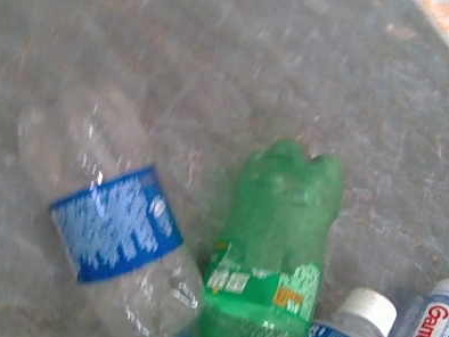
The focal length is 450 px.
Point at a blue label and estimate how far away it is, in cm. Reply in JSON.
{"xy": [116, 224], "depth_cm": 19.7}
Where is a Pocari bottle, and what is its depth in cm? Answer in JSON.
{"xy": [83, 147], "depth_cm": 19.9}
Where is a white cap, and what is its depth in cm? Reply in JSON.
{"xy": [365, 302], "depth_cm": 26.8}
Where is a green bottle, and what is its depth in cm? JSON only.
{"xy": [263, 276], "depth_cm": 22.3}
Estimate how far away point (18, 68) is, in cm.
24.8
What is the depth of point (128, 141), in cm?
20.7
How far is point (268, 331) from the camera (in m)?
0.218
